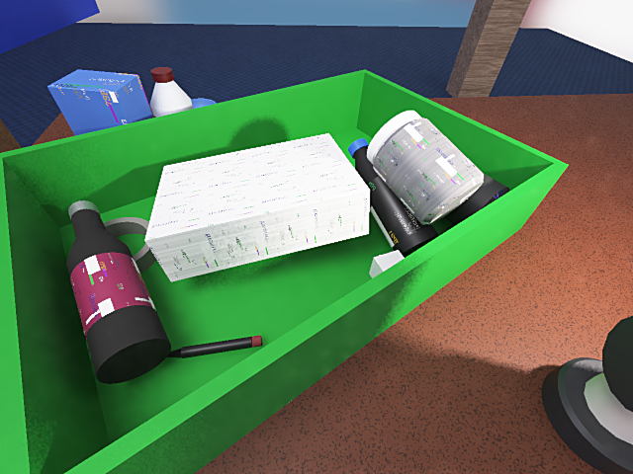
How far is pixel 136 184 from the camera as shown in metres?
0.473

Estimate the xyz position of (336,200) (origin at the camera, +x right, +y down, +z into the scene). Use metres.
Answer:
(0.022, -0.039, 0.334)

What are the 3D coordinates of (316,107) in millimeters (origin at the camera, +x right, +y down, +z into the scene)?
(-1, -249, 587)

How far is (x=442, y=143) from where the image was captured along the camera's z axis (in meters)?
0.332

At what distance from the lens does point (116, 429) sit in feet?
0.918

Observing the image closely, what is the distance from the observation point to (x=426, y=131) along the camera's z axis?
13.23 inches

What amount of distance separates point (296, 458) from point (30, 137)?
8.527 feet

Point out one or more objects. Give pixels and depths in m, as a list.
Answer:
- box (255, 206): 0.330 m
- marker (217, 347): 0.324 m
- bottle (390, 207): 0.402 m

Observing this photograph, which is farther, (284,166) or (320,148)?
(320,148)

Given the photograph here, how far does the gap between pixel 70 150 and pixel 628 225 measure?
849mm

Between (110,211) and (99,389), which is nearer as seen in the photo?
(99,389)

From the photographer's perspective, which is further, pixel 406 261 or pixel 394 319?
pixel 394 319

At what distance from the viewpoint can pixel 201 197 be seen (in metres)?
0.355

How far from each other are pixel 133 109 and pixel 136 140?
0.150 feet

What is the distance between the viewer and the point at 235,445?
27.8cm

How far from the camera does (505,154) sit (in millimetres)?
452

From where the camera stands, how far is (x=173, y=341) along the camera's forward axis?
0.338 metres

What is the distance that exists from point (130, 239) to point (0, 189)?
14.3cm
